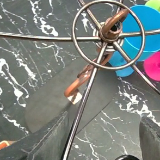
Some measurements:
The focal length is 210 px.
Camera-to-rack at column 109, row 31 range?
0.152 metres.
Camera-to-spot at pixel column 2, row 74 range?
0.474 metres.
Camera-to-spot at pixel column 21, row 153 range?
0.082 metres.
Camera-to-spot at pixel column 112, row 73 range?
0.490 metres.
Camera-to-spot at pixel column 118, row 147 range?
0.447 metres.
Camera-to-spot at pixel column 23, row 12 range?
0.517 metres.
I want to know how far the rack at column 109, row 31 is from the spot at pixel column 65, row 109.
0.325 metres.
